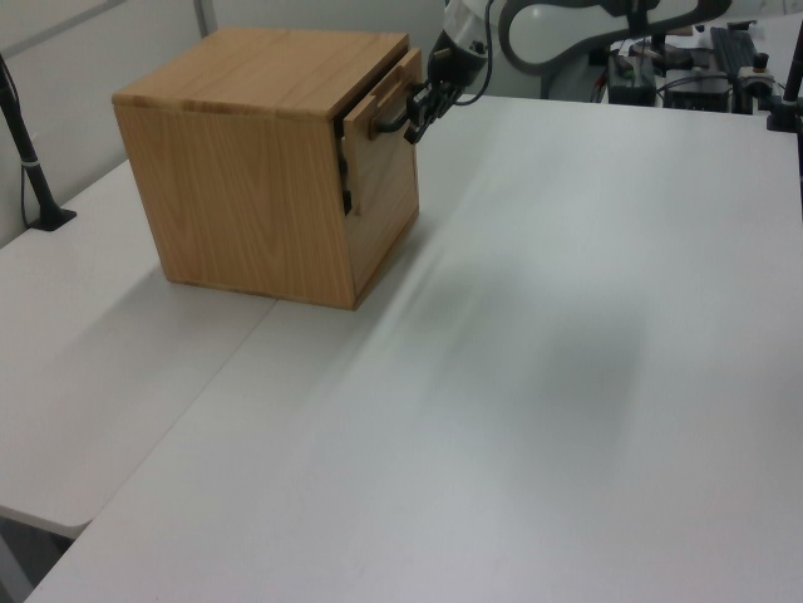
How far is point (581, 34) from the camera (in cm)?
88.2
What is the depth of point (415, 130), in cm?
115.2
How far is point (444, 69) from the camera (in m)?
1.061
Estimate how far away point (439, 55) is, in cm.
105.7
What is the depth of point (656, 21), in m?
0.855
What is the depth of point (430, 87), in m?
1.084
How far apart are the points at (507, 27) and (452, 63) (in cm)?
15.4
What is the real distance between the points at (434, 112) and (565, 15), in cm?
28.8
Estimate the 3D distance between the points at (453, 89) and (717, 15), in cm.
38.5
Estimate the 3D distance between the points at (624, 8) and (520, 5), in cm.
11.8
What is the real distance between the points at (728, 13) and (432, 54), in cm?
39.0
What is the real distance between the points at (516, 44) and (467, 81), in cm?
17.3
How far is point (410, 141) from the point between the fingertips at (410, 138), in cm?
1.1
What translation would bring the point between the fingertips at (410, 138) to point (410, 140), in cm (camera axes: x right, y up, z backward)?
0.0, -0.6, 1.7
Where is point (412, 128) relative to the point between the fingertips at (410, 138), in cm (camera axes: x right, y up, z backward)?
0.2, 0.9, 2.9
